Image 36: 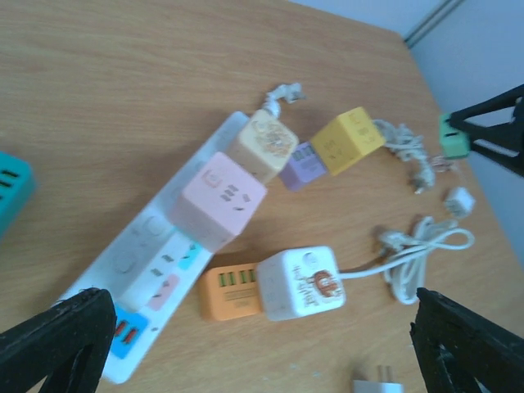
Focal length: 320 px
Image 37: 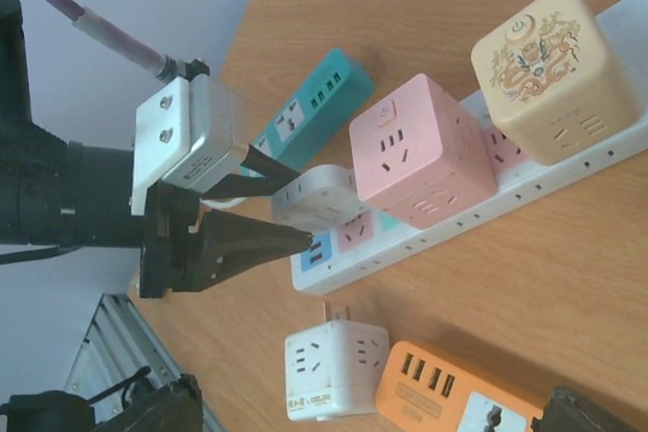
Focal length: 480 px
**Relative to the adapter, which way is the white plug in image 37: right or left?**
left

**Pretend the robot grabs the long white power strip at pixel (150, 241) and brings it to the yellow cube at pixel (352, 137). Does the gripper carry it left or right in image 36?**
right

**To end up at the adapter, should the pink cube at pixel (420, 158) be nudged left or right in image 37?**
right

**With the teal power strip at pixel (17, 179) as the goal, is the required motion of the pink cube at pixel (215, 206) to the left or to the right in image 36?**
left

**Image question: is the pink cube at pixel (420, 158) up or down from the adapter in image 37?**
down

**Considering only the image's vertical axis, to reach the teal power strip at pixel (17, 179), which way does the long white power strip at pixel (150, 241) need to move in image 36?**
up

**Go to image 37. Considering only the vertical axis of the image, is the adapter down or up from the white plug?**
up

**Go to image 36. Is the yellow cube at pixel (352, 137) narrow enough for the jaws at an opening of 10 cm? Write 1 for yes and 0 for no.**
1

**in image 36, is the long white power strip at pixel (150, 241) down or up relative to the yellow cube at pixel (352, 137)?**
down

